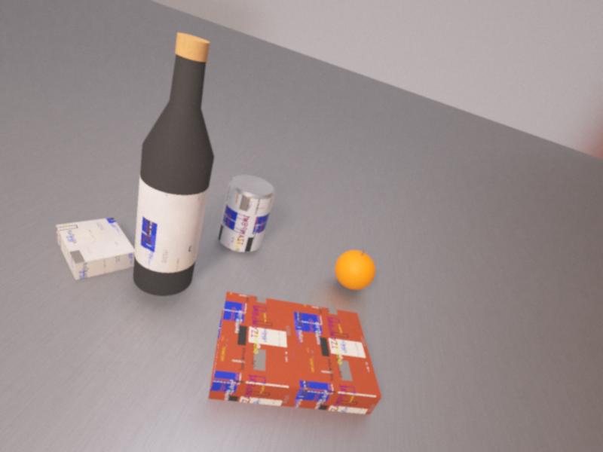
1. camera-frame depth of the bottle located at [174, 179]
36.6 centimeters
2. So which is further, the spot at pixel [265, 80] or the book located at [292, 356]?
The spot at pixel [265, 80]
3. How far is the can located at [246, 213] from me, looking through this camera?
53.2 centimeters
